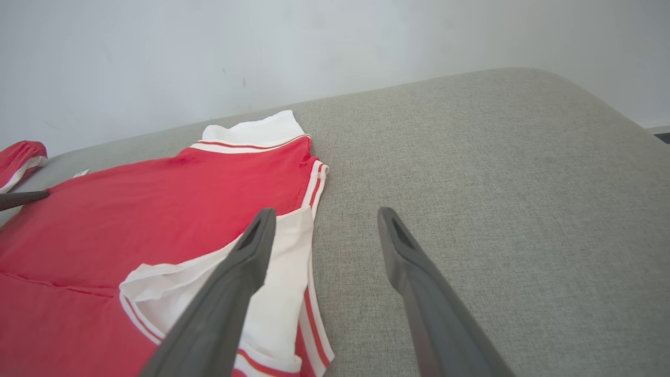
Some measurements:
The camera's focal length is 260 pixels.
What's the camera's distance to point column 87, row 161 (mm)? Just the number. 399
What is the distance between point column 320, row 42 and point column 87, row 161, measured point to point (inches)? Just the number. 17.7
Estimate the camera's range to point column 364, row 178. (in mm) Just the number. 230
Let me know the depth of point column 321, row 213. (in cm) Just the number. 20.9
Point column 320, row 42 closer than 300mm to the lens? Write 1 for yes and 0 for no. 0
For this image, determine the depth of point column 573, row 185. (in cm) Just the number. 18.8
